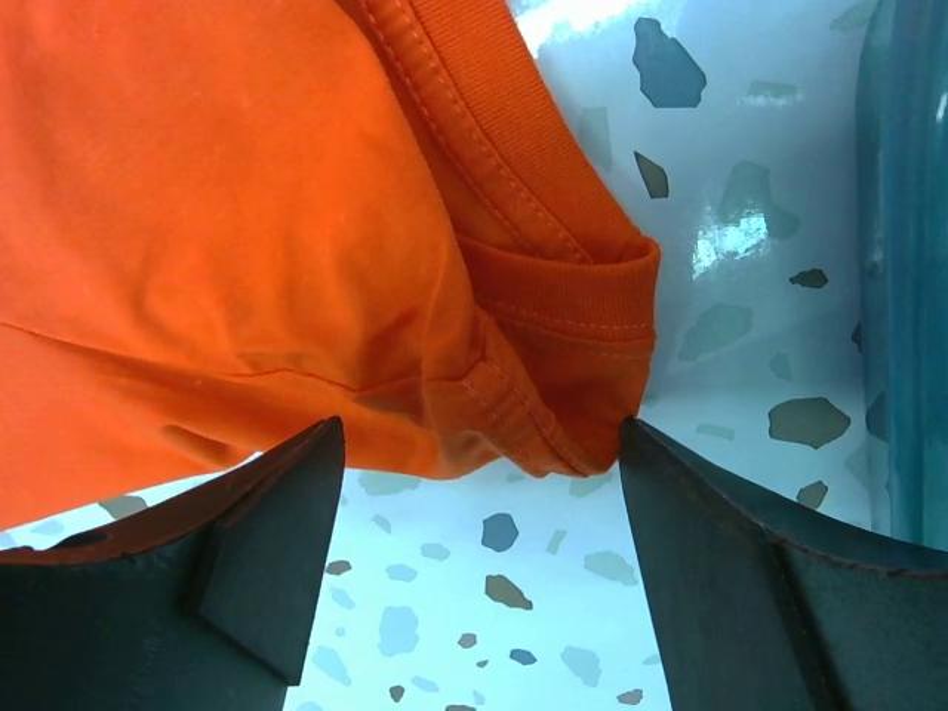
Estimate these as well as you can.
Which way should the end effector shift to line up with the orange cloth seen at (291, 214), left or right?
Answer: Left
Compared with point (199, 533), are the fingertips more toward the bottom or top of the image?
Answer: Top
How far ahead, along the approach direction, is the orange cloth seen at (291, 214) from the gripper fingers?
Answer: Roughly 37 millimetres
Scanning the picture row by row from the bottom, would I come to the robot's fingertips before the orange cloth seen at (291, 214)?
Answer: Yes
